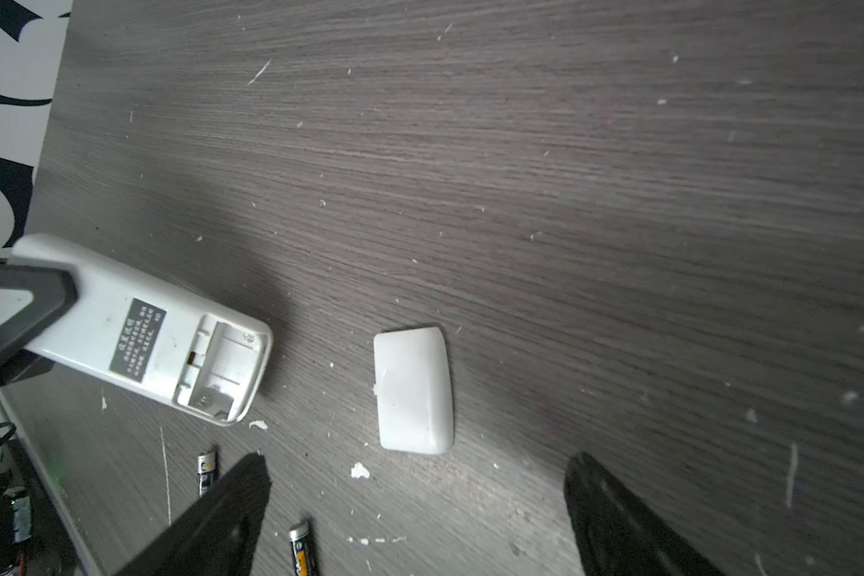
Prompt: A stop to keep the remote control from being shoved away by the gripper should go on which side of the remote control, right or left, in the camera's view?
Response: Left

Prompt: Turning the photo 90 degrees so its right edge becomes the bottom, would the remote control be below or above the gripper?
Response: Above

